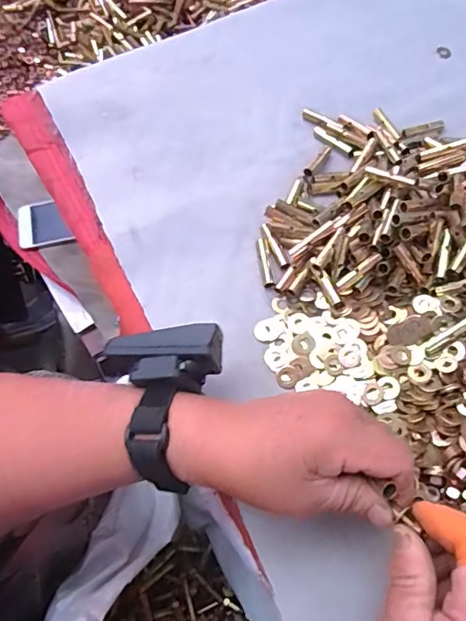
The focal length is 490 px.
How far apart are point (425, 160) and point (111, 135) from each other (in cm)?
29.1

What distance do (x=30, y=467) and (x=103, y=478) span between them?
43mm

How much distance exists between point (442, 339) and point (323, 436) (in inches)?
5.59

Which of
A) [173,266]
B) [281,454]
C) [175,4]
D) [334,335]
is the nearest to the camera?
[281,454]

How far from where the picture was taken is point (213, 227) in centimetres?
43.1

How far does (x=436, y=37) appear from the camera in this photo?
52.8 centimetres

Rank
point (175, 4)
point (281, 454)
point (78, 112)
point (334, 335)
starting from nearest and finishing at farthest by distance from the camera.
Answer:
point (281, 454) → point (334, 335) → point (78, 112) → point (175, 4)

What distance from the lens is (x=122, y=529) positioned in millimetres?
456

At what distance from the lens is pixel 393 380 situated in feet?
1.154

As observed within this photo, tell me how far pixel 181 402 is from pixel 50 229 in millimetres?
475

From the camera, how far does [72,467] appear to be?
30.7cm

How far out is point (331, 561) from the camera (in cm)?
32.8

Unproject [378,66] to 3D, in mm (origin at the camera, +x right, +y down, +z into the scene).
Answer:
(157, -261, 508)

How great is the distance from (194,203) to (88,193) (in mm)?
94

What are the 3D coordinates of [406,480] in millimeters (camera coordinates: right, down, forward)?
(97, 94, 267)

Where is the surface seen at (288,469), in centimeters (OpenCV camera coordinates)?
(3.1, 8.5, 26.5)

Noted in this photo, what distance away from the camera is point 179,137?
18.49 inches

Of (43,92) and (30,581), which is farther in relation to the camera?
(43,92)

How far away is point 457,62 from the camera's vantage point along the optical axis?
51.6 centimetres

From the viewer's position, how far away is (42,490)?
314mm

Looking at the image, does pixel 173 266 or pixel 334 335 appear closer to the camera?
pixel 334 335

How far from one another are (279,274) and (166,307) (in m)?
0.095

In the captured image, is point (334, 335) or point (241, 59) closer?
point (334, 335)
